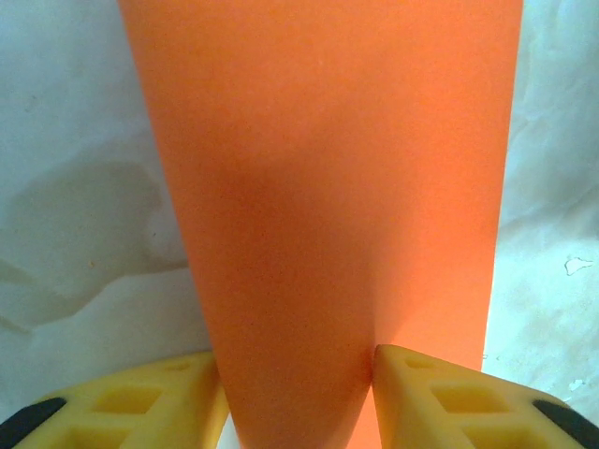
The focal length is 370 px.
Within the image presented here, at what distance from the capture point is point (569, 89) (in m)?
0.10

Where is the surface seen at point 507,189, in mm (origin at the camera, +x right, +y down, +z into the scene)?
(63, -11, 107)

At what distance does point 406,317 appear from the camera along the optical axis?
102 mm

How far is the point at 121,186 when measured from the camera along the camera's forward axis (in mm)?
67

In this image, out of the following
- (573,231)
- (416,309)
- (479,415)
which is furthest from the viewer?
(573,231)

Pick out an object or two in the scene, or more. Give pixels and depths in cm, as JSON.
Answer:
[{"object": "paper", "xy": [328, 187], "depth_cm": 7.9}]

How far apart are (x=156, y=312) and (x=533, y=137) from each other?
11.0 centimetres

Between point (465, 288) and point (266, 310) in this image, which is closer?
point (266, 310)

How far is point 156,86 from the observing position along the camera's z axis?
0.06 m

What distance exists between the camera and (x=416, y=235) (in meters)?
0.09

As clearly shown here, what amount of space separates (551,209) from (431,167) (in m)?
0.06

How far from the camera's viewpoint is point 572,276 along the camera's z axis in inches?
5.35

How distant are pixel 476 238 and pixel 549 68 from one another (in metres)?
0.05

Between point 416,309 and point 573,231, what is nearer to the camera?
point 416,309

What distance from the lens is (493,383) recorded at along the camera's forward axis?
0.230ft

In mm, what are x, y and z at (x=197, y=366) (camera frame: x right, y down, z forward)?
(-20, 29, 78)

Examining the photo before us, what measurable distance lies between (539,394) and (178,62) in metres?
0.09

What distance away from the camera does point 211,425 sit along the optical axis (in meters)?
0.09
